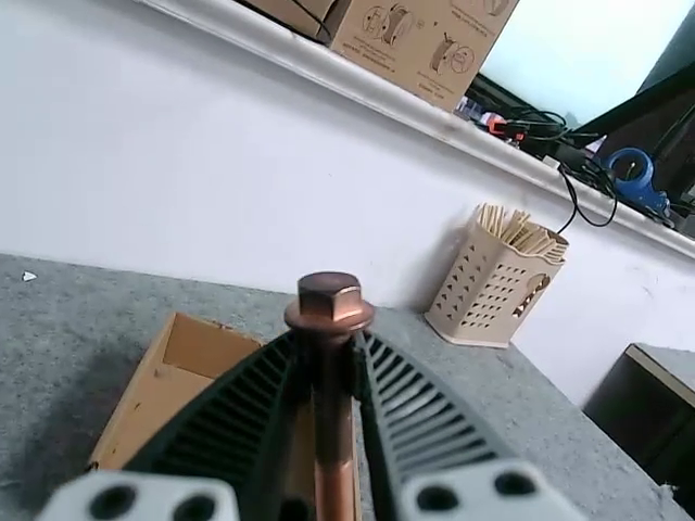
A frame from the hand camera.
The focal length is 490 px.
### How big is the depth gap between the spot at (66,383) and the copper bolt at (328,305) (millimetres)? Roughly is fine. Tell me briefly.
Just about 229 mm.

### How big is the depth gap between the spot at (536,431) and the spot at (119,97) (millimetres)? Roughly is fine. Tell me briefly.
Just about 169 mm.

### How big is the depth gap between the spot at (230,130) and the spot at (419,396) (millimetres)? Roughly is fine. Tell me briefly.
Just about 369 mm.

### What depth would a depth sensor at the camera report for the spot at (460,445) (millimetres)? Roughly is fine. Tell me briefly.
81 mm or so.

